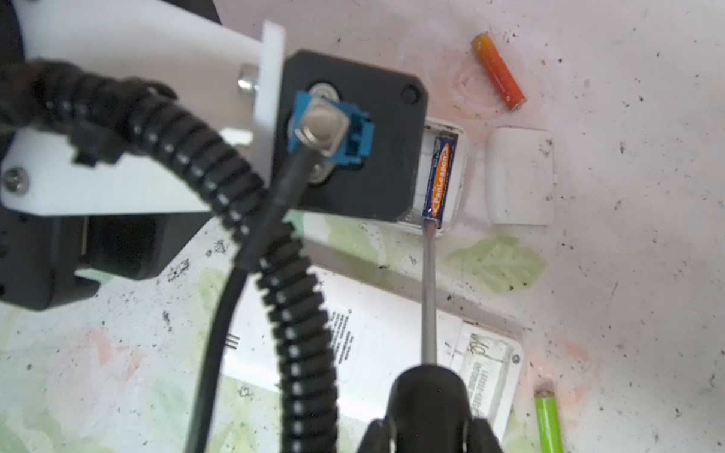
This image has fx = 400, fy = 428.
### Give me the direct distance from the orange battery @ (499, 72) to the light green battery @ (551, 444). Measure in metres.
0.179 m

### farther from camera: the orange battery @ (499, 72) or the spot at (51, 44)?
The orange battery @ (499, 72)

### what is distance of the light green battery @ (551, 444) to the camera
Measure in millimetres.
187 mm

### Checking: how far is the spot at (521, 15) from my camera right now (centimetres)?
21.7 cm

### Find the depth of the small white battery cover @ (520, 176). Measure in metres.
0.203 m

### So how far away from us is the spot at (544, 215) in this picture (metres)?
0.202 m

